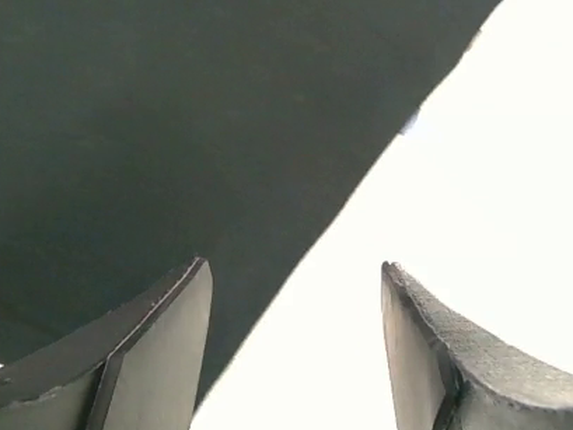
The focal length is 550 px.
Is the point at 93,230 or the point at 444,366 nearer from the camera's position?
the point at 444,366

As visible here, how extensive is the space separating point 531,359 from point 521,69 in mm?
186

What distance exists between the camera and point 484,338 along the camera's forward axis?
0.299 ft

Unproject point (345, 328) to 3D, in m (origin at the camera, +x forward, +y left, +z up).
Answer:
(0.246, -0.027, -0.050)

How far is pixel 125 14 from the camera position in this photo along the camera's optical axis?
18.4 centimetres

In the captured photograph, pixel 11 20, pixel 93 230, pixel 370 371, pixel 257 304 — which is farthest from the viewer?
pixel 370 371

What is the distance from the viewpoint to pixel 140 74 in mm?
192

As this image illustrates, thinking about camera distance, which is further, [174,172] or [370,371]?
[370,371]

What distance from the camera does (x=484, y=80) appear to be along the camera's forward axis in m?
0.229

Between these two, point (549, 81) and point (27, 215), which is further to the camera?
point (549, 81)

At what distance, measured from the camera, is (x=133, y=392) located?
89 millimetres

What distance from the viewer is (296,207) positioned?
0.730 ft

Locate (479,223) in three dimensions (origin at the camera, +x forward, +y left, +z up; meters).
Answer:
(0.250, -0.090, -0.004)

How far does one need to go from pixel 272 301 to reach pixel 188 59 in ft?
0.339

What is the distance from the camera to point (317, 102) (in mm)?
211

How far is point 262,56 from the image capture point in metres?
0.201

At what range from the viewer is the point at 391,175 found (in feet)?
0.754

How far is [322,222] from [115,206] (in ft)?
0.266

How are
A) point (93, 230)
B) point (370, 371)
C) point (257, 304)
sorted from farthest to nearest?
point (370, 371) → point (257, 304) → point (93, 230)

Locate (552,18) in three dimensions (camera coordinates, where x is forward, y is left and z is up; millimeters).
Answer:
(229, -118, 87)

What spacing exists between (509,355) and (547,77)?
19.4 centimetres

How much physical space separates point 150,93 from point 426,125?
11.3cm
